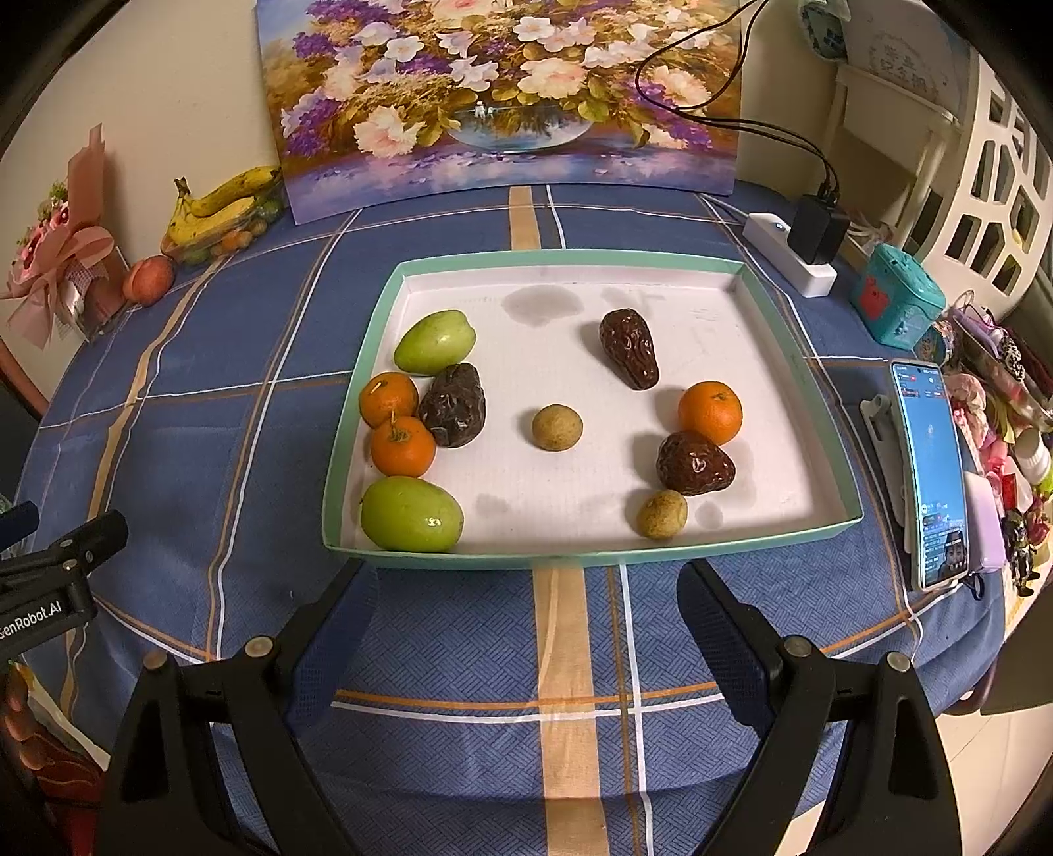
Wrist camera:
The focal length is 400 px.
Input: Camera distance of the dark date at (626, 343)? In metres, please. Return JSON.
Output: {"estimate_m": 0.237}
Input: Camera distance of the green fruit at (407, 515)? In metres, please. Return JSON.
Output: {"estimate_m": 0.178}
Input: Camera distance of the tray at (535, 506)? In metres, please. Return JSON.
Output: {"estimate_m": 0.212}
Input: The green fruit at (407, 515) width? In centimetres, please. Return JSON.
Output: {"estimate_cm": 3.5}
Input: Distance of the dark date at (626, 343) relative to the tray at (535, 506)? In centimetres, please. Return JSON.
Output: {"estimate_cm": 11.4}
